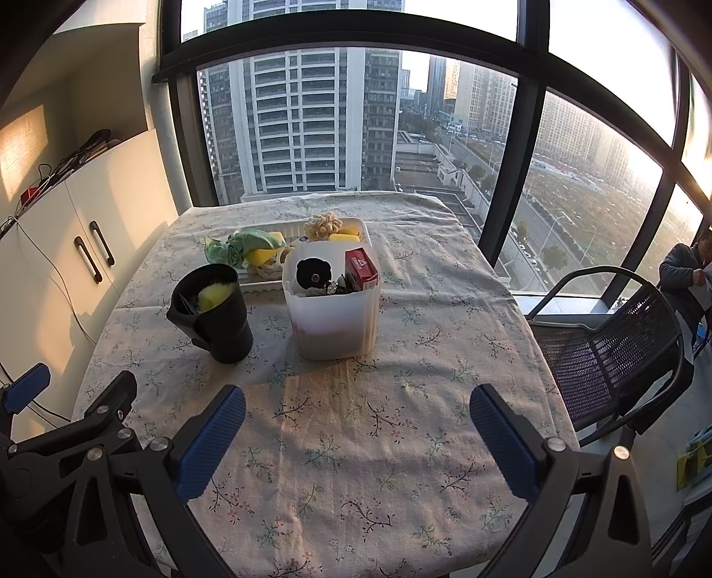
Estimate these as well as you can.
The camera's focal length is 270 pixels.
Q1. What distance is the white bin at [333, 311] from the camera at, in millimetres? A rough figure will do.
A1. It's 283 millimetres away.

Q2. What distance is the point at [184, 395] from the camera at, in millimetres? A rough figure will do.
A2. It's 305 millimetres away.

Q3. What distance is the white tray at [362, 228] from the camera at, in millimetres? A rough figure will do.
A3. It's 537 millimetres away.

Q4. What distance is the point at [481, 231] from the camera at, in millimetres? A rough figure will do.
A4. It's 1070 millimetres away.

